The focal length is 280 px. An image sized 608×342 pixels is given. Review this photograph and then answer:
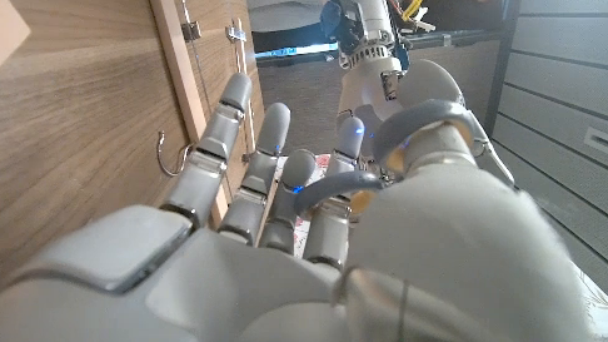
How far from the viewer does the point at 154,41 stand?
0.30 metres

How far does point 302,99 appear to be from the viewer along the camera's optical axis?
6.996 ft

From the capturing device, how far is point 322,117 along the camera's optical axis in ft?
7.14

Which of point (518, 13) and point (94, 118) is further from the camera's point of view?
point (518, 13)

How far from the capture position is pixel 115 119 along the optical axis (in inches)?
8.99

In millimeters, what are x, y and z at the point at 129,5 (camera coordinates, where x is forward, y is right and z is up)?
(262, -161, 140)

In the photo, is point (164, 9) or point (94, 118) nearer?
point (94, 118)

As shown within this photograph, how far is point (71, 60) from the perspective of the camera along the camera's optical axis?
19.2 cm

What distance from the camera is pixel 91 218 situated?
0.19 m

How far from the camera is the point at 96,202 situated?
19.9 centimetres

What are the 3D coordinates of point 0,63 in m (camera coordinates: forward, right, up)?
(0.136, -0.146, 0.048)

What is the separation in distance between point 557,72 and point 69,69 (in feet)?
7.27

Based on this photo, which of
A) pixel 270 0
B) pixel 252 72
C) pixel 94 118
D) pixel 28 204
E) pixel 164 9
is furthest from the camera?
pixel 270 0

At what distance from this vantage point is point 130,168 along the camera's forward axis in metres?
0.24

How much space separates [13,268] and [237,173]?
1.333ft

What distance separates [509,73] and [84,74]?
2502 millimetres

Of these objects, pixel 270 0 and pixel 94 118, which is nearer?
pixel 94 118

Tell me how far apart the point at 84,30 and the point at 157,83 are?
9.1cm

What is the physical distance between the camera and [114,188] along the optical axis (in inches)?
8.58

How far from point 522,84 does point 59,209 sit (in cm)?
242.8

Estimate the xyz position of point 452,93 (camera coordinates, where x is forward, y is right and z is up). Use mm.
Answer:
(226, 119, 57)

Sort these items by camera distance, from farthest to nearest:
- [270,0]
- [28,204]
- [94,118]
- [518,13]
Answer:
[518,13]
[270,0]
[94,118]
[28,204]
